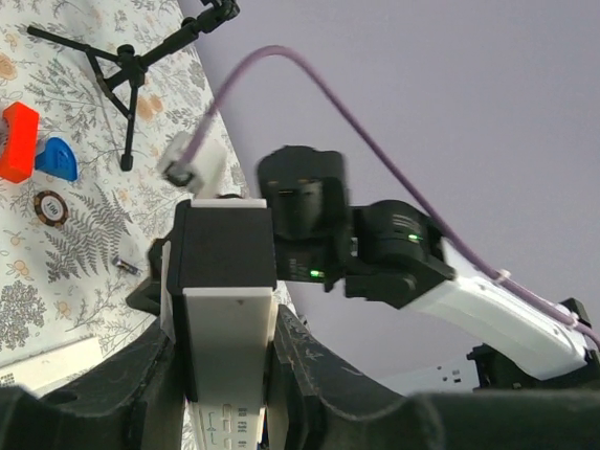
The forward offset of the poker chip seen at (49, 204) from the gripper's fingertips along the gripper's pointing direction is 26.2 centimetres.
The lateral move that lines the hand up with the poker chip seen at (49, 204) is 19.7 centimetres to the left.
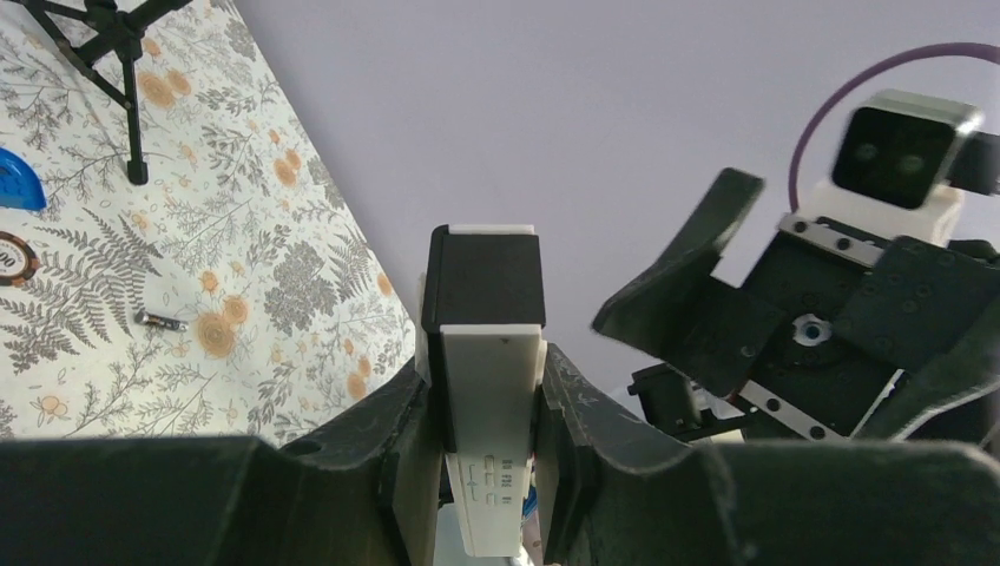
The forward offset of the poker chip seen at (19, 260) from the gripper's fingertips along the gripper's pointing direction is 15.8 centimetres.
The lateral move that lines the hand up with the poker chip seen at (19, 260) is 33.4 centimetres to the left.
